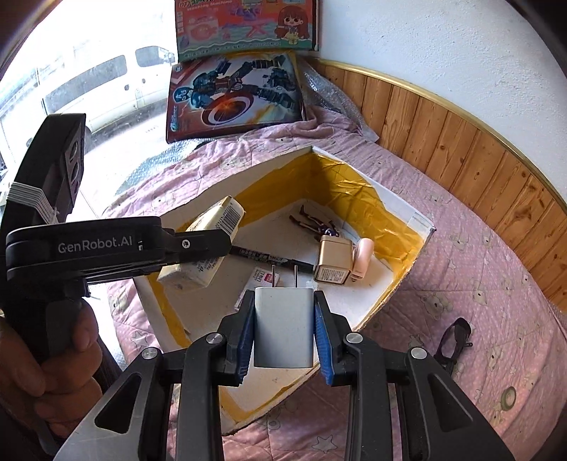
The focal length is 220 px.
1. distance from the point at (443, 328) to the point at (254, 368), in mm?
286
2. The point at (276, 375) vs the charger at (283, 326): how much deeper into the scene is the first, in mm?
106
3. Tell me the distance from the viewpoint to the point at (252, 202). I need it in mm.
315
